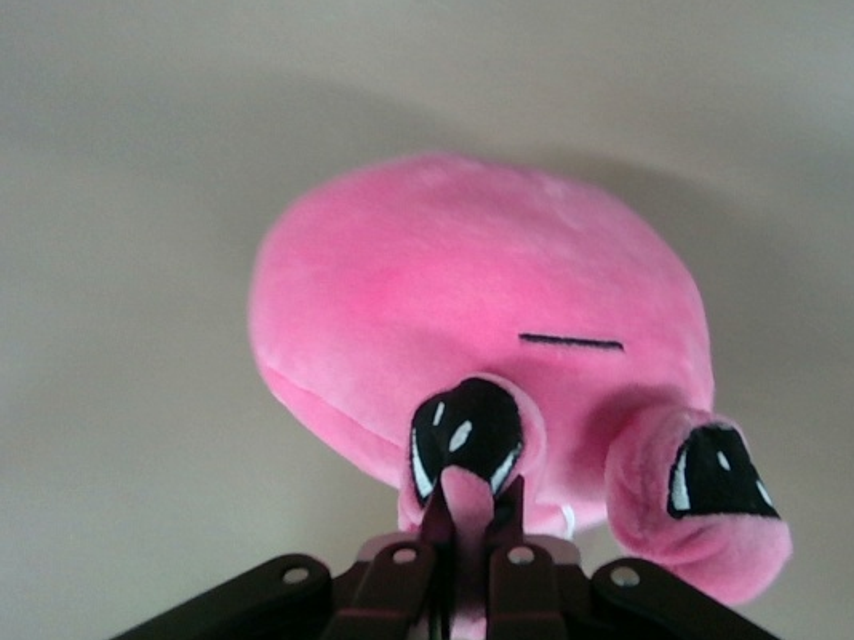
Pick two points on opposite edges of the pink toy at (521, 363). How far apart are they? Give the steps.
True size ~ 16.9 cm
Edges: (251, 309), (710, 402)
Size in the image = sqrt((710 - 251)**2 + (402 - 309)**2) = 468 px
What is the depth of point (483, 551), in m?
0.13
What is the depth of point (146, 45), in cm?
40.2
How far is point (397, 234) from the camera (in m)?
0.21
